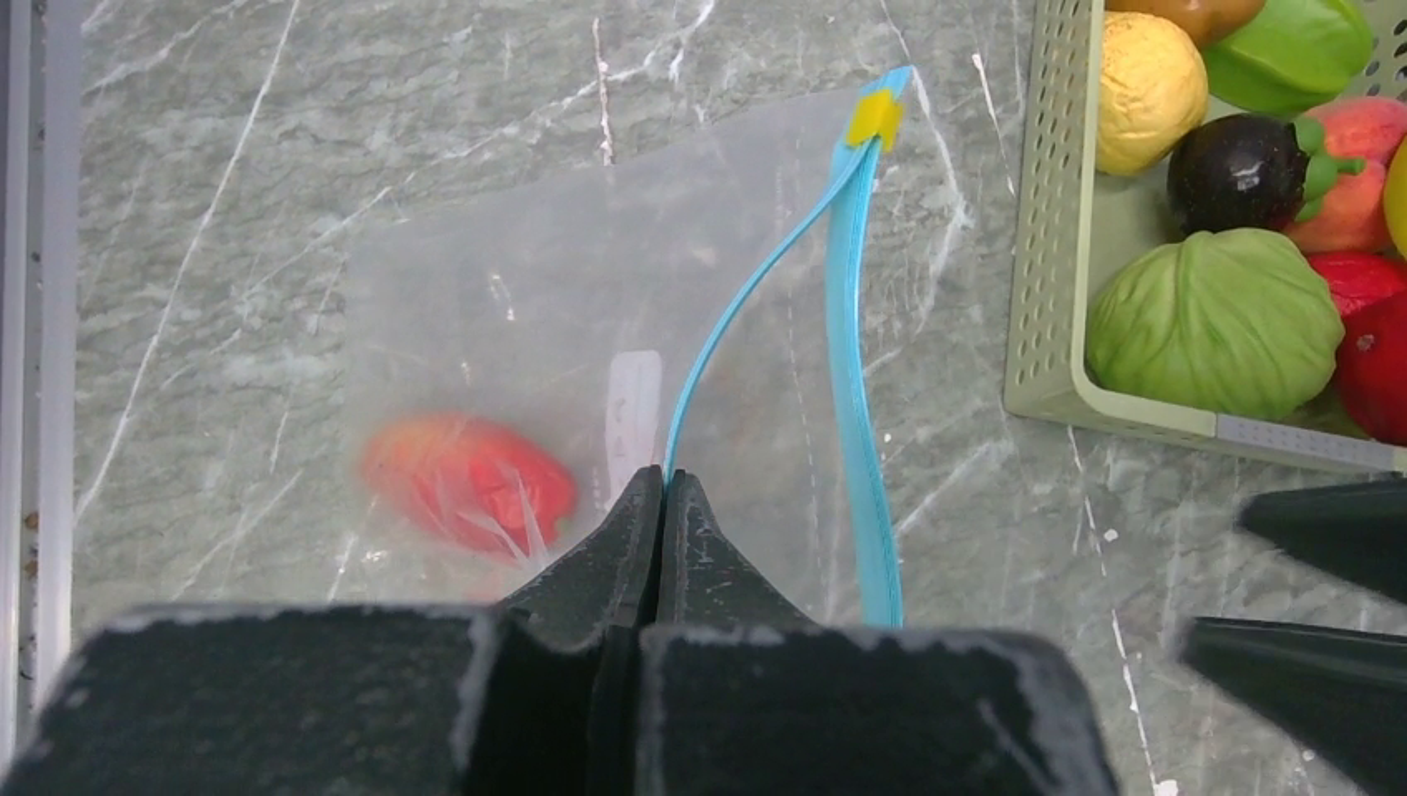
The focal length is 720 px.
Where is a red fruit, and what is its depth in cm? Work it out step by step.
Location: (462, 473)
Edge pixels: (368, 441), (567, 517)
Size in the image = √((567 − 368)² + (517 − 441)²) = 213 px
True size ≈ 10.7 cm
Distance from the camera = focal length × true size ÷ size in the image = 720 × 10.7 ÷ 213 = 36.2 cm
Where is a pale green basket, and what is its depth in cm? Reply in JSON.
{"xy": [1120, 223], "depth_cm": 40.2}
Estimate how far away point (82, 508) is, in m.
0.341
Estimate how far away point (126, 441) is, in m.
0.348
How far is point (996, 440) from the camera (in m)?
0.377
